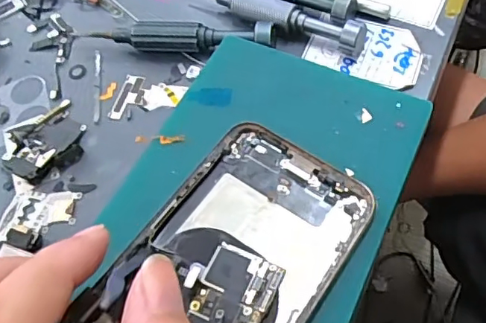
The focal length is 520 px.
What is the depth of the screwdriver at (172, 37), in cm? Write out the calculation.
Opposite edges: (71, 37), (274, 37)
Actual size parallel to the image plane: about 10.6 cm
Apparent size = 274 - 71 = 203 px
Depth = focal length * actual size / apparent size = 520 * 10.6 / 203 = 27.2 cm
